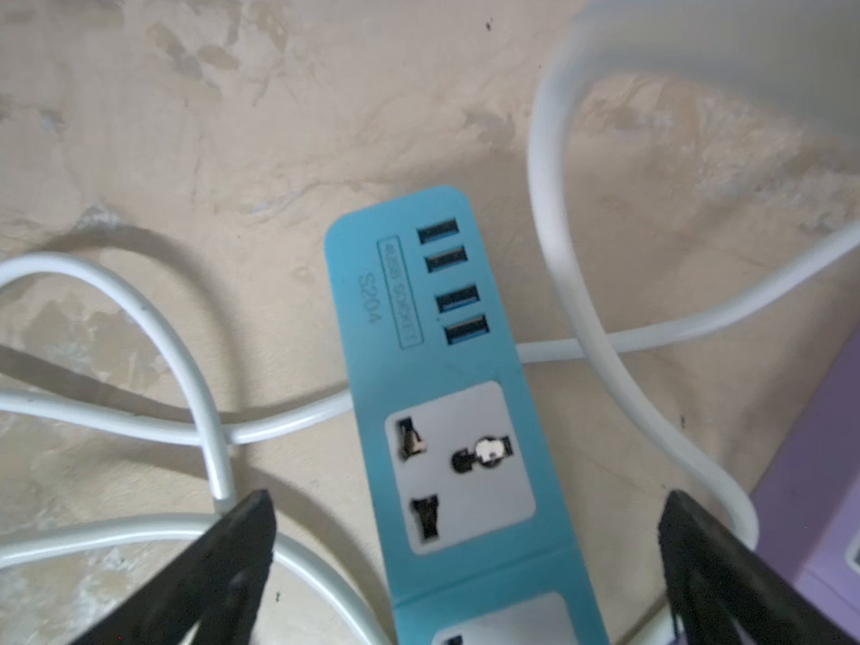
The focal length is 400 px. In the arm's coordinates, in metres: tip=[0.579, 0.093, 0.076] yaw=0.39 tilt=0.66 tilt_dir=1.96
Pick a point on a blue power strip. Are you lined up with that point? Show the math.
Blue power strip: at (436, 338)
Going straight down, the gripper lands at: (471, 519)
Gap right in the image ≈ -0.011 m
Gap up in the image ≈ 0.042 m
Image right, in the arm's axes = (cos(yaw), sin(yaw)) = (cos(0.39), sin(0.39)) = (0.925, 0.380)
Image up, in the arm's axes = (-sin(yaw), cos(yaw)) = (-0.380, 0.925)
Move = gap right × image right + gap up × image up = -0.011 × (0.925, 0.380) + 0.042 × (-0.380, 0.925) = (-0.026, 0.035) m
Goal = tip + move = (0.579, 0.093) + (-0.026, 0.035) = (0.553, 0.128) m
Length of the move = √((-0.026)² + 0.035²) = 0.044 m
Lined up (within 0.02 m)? 0.044 ≥ 0.02, so no
